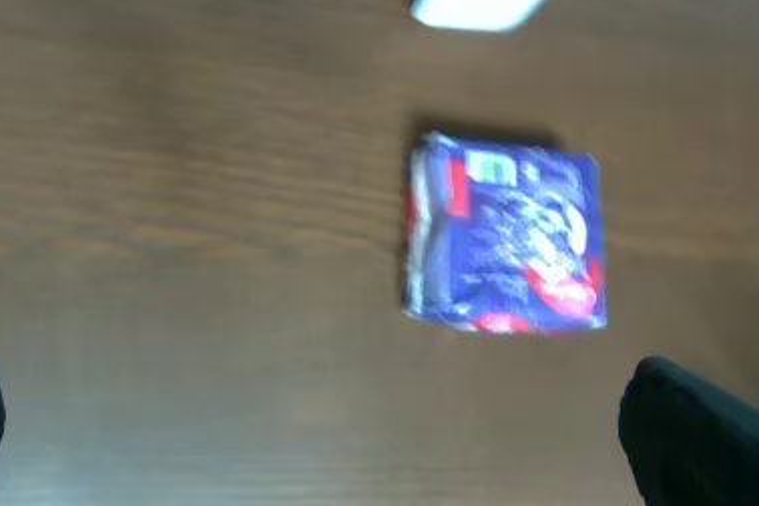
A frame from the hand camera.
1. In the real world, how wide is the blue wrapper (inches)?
5.2 in
